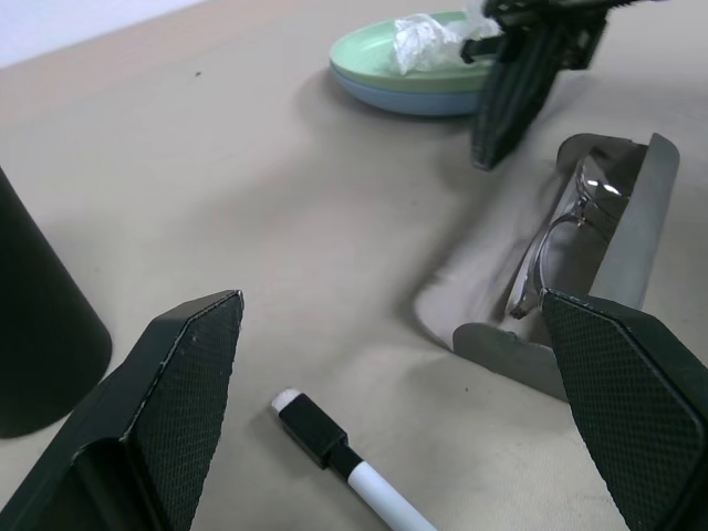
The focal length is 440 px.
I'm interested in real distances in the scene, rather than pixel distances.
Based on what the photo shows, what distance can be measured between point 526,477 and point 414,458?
0.036m

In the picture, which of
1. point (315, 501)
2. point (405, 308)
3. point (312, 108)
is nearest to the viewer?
point (315, 501)

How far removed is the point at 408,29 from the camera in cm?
31.0

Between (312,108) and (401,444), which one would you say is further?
(312,108)

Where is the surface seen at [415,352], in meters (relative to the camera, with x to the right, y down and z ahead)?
(0.025, 0.034, 0.177)

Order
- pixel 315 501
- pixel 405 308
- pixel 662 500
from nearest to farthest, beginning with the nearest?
pixel 662 500 → pixel 315 501 → pixel 405 308

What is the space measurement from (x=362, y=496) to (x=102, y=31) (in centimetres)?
63.9

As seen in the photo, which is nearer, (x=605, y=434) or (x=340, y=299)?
(x=605, y=434)

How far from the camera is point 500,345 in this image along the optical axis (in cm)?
15.6

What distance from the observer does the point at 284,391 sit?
16.5cm

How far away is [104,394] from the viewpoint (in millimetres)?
60

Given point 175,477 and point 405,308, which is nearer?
point 175,477

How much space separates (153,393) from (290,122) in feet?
0.983

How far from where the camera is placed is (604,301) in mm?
86

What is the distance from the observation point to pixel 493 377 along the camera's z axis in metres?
0.165

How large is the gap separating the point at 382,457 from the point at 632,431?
92 mm

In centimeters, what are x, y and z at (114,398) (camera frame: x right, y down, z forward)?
(-3.3, 1.8, 5.9)

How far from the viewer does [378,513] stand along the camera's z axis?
0.131m

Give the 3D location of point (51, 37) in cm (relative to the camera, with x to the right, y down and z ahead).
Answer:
(-36.2, -27.8, 51.3)

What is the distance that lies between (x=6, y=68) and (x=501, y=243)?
60.8cm

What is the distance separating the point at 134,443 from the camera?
0.187 ft

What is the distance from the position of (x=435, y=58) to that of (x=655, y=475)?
298 millimetres

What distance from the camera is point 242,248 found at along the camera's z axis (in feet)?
0.767
